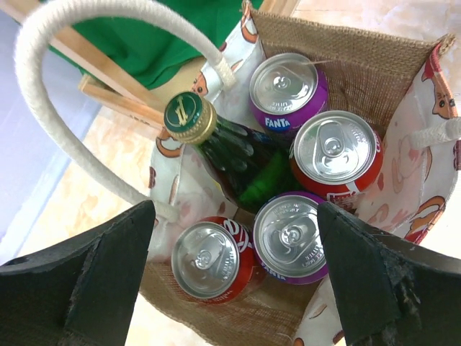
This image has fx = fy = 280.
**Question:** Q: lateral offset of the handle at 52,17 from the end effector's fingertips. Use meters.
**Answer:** left 0.068 meters

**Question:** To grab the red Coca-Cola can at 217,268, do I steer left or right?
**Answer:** left

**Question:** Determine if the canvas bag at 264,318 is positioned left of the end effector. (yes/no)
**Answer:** no

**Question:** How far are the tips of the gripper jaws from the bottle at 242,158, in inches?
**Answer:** 2.4 inches

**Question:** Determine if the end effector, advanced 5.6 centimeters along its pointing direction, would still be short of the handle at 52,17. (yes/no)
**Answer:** no

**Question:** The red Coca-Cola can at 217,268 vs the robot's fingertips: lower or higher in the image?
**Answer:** lower

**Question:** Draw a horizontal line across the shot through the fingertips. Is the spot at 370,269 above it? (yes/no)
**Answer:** no

